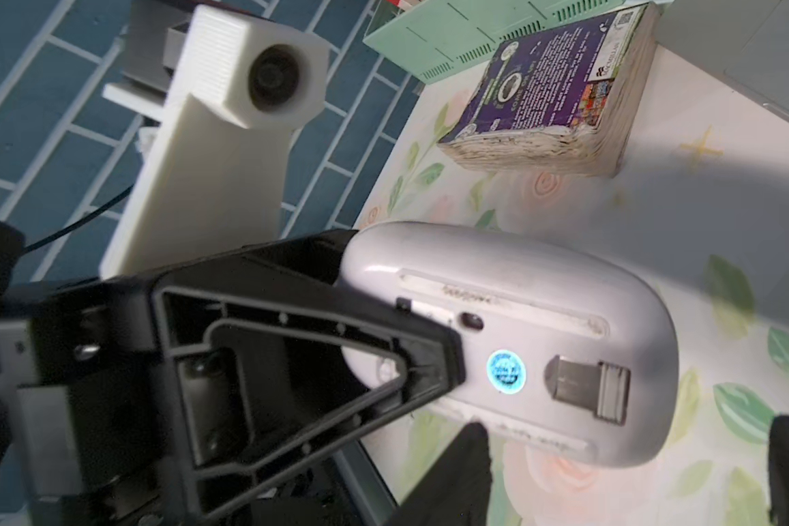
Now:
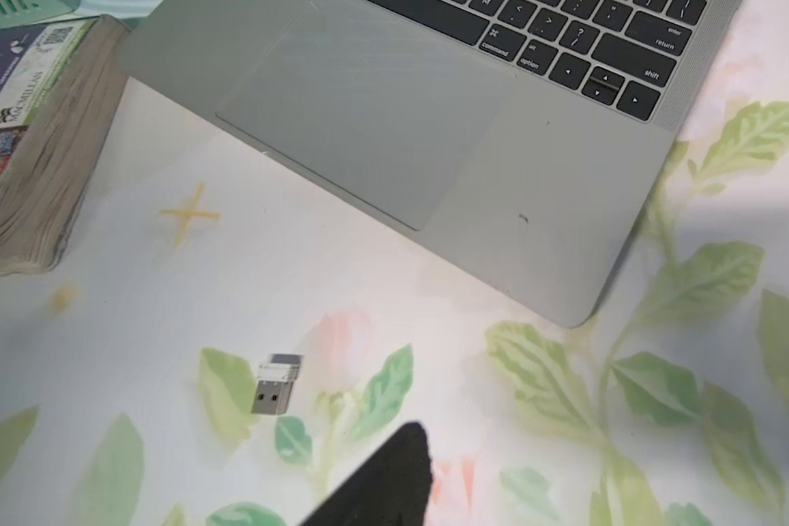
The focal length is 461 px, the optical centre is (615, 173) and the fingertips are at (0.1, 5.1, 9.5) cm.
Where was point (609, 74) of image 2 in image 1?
out of view
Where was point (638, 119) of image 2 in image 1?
out of view
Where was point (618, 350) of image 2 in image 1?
out of view
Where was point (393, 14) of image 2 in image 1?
out of view
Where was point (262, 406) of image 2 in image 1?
[757, 314]
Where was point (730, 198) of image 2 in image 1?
out of view
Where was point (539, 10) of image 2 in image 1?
out of view
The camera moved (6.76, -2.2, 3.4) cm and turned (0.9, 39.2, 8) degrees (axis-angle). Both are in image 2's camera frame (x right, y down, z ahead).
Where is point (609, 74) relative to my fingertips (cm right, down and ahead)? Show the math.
In image 1: out of view, so can't triangulate
Estimated depth ≈ 22.9 cm
Right of the camera ≈ -0.3 cm
Down from the camera ≈ -4.6 cm
Offset = (right, down, depth) - fingertips = (-0.3, -4.6, 22.9) - (0.1, 5.1, 9.5) = (-0.4, -9.7, 13.4) cm
Would closing now pinch that exact spot? no
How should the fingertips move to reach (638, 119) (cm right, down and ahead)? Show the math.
In image 1: out of view, so can't triangulate
Estimated depth ≈ 22.0 cm
Right of the camera ≈ 1.1 cm
Down from the camera ≈ -2.4 cm
Offset = (right, down, depth) - fingertips = (1.1, -2.4, 22.0) - (0.1, 5.1, 9.5) = (1.0, -7.5, 12.5) cm
Would closing now pinch that exact spot? no
